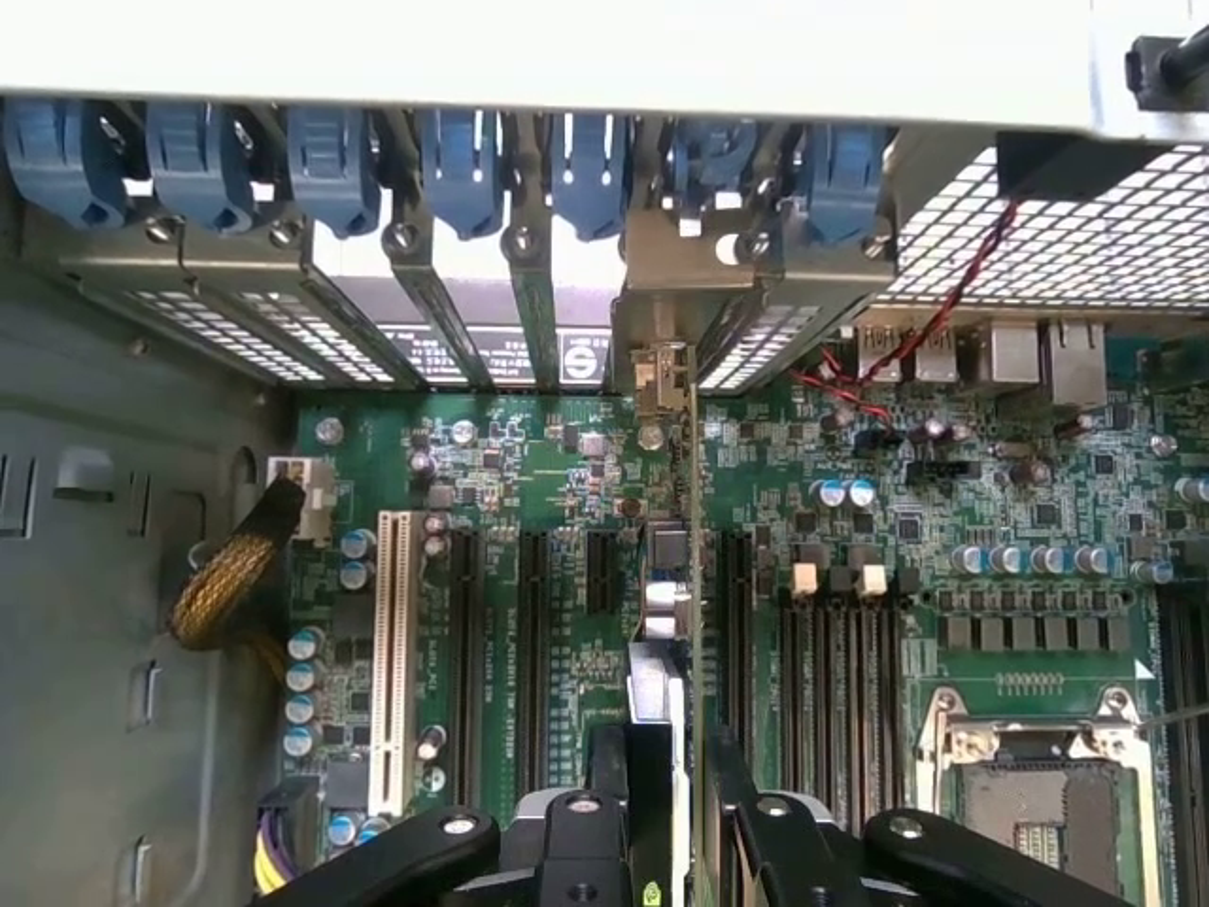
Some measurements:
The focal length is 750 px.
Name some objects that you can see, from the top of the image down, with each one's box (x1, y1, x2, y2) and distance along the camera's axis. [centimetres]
- blue plastic clip: [4, 98, 128, 229]; 10.9 cm
- blue plastic clip: [145, 102, 255, 234]; 11.1 cm
- blue plastic clip: [287, 108, 382, 238]; 11.0 cm
- blue plastic clip: [421, 110, 502, 240]; 11.3 cm
- blue plastic clip: [550, 115, 629, 242]; 11.2 cm
- blue plastic clip: [673, 119, 758, 210]; 11.8 cm
- blue plastic clip: [795, 125, 886, 246]; 11.5 cm
- green motherboard: [283, 380, 1209, 905]; 23.2 cm

